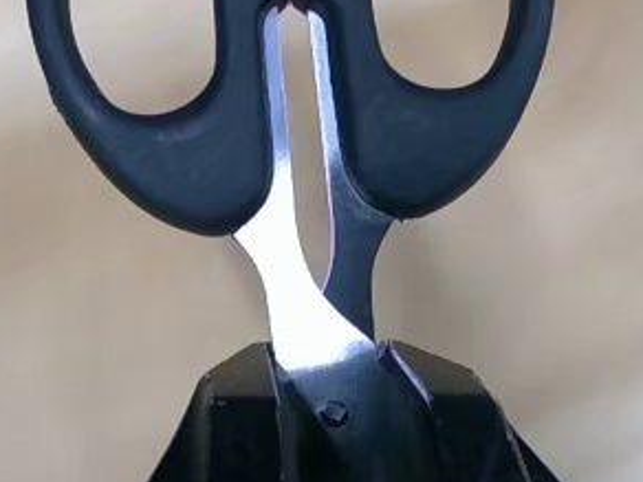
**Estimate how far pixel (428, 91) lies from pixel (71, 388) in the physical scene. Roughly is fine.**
around 11 cm

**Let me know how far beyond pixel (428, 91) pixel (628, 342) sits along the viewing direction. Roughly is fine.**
around 8 cm

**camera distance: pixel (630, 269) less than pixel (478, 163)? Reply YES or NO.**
NO

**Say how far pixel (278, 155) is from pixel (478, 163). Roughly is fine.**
around 2 cm

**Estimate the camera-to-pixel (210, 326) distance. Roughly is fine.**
around 18 cm

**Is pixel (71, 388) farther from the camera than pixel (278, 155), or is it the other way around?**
pixel (71, 388)

